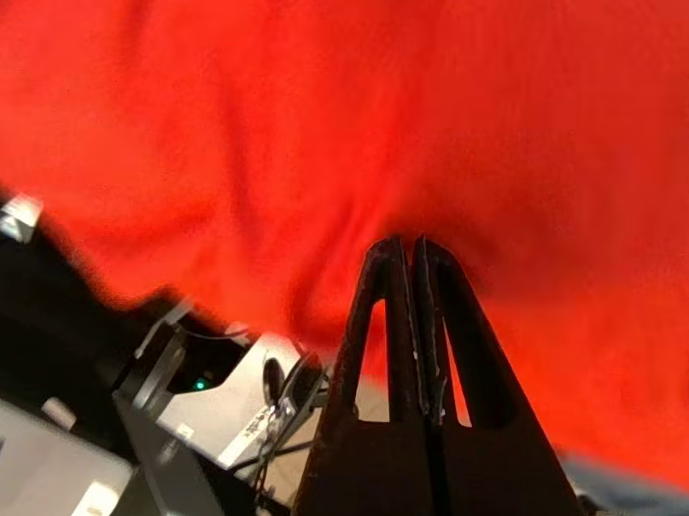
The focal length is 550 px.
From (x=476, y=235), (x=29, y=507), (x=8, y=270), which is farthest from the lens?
(x=8, y=270)

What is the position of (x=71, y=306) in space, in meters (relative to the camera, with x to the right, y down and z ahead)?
(-0.201, 0.036, 0.407)

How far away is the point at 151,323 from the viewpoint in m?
0.441

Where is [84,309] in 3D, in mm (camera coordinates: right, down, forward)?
(-195, 38, 413)

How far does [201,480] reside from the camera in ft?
1.142

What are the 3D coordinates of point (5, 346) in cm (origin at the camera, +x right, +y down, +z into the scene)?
(-20.8, 5.5, 33.8)

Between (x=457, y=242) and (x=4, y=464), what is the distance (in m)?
0.290

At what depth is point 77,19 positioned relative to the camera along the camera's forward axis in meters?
0.125

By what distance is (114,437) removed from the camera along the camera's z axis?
1.105ft

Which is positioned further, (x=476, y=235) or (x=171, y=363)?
(x=171, y=363)

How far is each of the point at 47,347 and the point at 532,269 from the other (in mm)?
340

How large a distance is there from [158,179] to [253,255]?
30 mm

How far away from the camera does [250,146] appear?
0.131m

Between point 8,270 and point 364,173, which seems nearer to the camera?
point 364,173

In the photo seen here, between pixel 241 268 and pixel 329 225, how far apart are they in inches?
1.05

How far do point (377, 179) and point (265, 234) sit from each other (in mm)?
33

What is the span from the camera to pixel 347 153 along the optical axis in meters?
0.126

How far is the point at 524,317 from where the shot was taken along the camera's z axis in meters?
0.135

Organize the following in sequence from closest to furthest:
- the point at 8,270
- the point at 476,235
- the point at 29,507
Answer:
the point at 476,235 → the point at 29,507 → the point at 8,270

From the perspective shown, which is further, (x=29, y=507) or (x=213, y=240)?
(x=29, y=507)

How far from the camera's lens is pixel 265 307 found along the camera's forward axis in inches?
5.78

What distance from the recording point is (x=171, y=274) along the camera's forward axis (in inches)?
6.07

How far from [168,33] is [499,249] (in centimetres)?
8.8
